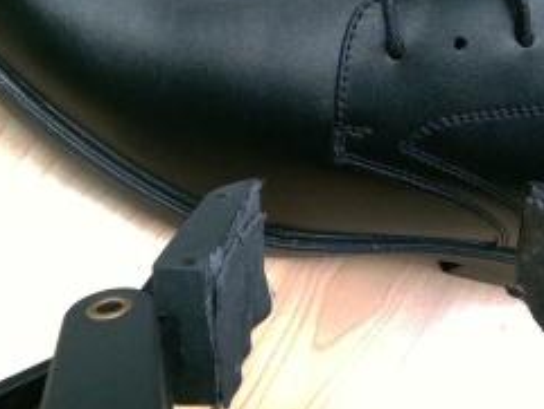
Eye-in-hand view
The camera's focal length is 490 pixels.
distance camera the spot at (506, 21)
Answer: 4.7 in
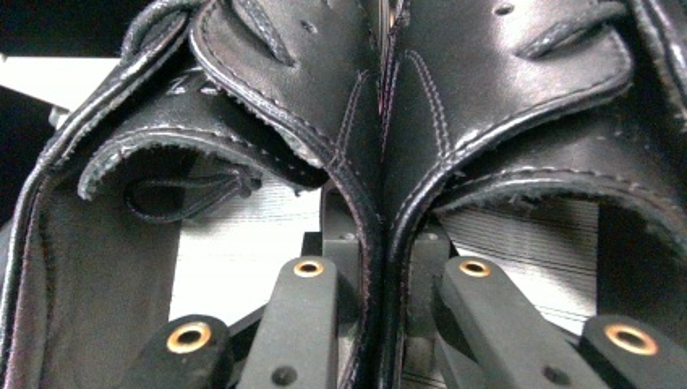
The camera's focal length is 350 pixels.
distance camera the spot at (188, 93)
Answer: 3.0 in
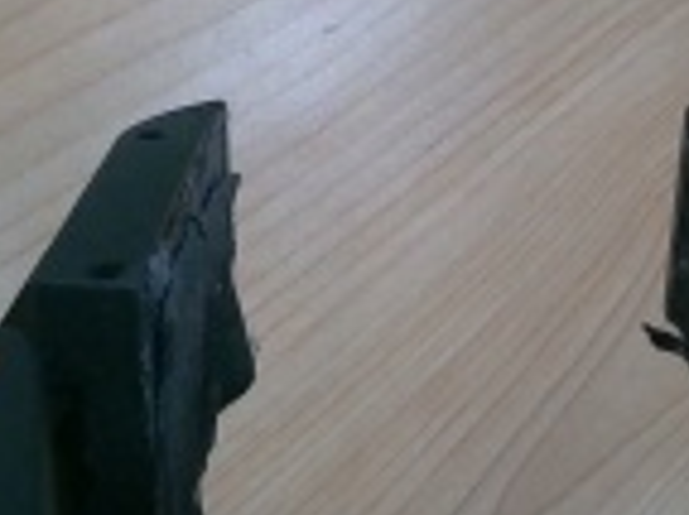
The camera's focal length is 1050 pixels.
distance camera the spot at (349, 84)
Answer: 8.4 in
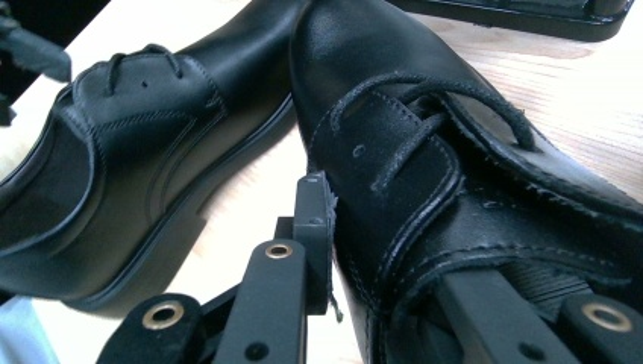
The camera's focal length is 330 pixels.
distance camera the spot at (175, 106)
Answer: 7.1 in
